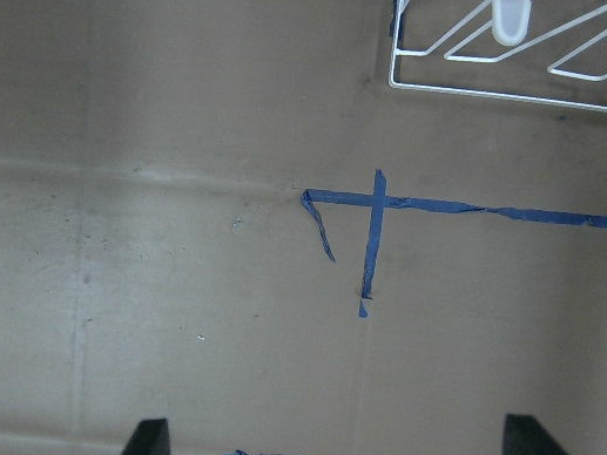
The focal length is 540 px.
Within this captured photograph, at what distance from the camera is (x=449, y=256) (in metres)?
0.47

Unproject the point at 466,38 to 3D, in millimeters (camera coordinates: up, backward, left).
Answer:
(154, -443, -132)

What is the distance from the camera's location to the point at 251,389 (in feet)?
1.58

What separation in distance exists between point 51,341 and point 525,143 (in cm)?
44.3

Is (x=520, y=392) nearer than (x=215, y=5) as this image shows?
No

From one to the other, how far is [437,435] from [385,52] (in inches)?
13.26

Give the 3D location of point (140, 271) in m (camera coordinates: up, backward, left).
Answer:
(-0.038, -0.469, 0.141)

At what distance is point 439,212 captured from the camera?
46.4 centimetres

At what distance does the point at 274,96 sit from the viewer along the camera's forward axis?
45.3 cm

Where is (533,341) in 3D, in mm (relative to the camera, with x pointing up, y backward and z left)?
(-100, -476, -201)

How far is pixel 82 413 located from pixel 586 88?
0.52 metres

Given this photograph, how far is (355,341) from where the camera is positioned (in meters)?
0.48

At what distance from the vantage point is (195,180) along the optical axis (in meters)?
0.46

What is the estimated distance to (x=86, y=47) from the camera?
448mm

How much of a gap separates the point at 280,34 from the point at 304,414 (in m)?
0.33

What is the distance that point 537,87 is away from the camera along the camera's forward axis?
1.481 ft

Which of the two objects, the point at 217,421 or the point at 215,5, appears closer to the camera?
the point at 215,5

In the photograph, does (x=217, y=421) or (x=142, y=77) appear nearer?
(x=142, y=77)

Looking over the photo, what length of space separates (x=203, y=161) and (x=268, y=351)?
0.572 ft

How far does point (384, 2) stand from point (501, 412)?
1.203ft

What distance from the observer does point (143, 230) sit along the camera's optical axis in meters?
0.47
